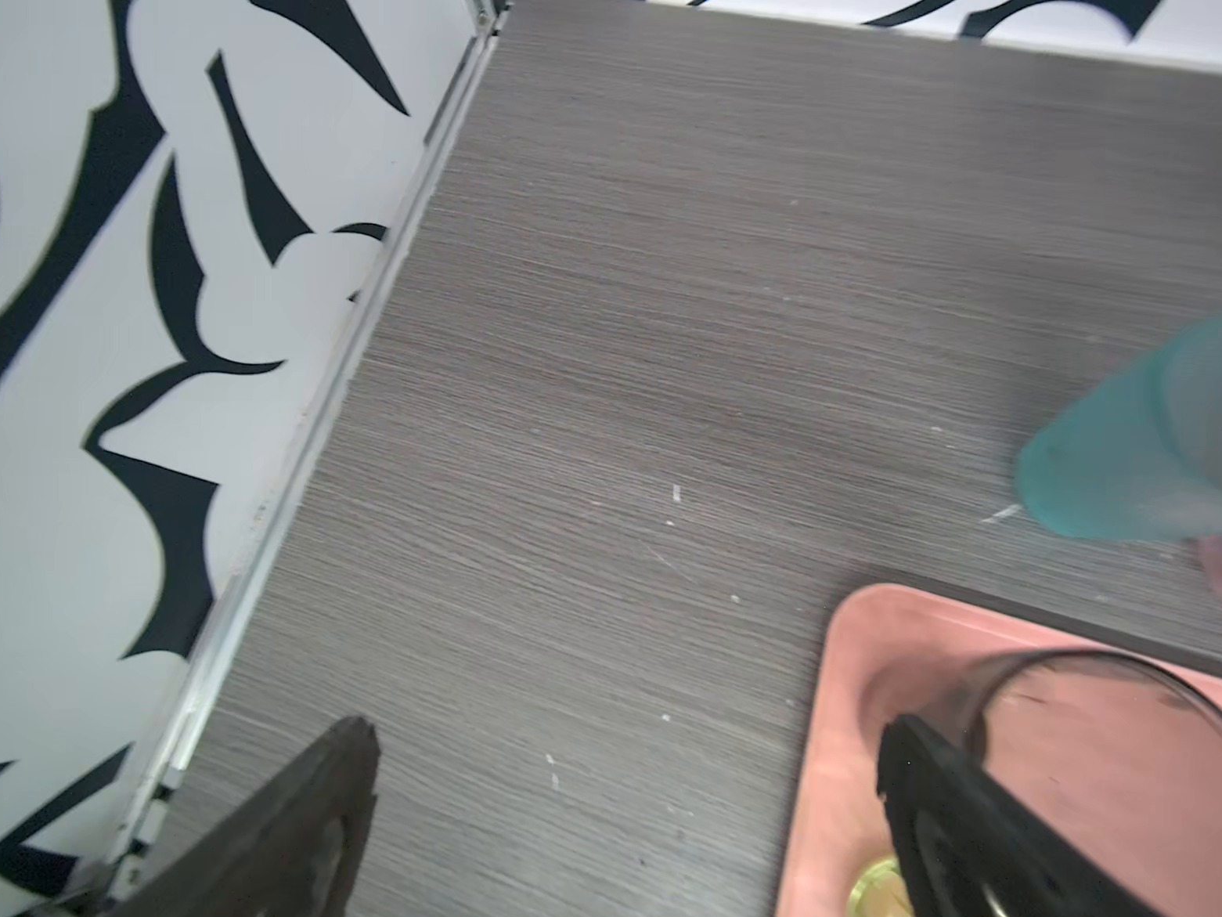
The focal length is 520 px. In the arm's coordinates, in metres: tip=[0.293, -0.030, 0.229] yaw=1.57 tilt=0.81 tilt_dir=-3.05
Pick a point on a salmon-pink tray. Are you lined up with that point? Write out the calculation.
Salmon-pink tray: at (894, 621)
Going straight down, the gripper lands at: (657, 681)
Offset right in the picture: about 0.132 m
Offset up in the picture: about 0.028 m
Picture right, in the arm's axes = (cos(yaw), sin(yaw)) = (cos(1.57), sin(1.57)) = (0.001, 1.000)
Picture up, in the arm's axes = (-sin(yaw), cos(yaw)) = (-1.000, 0.001)
Move = offset right * picture right + offset up * picture up = 0.132 * (0.001, 1.000) + 0.028 * (-1.000, 0.001) = (-0.028, 0.132) m
Target = tip + move = (0.293, -0.030) + (-0.028, 0.132) = (0.265, 0.102) m
Length of the move = sqrt((-0.028)^2 + 0.132^2) = 0.135 m
Lined up (within 0.02 m)? 0.135 >= 0.02, so no
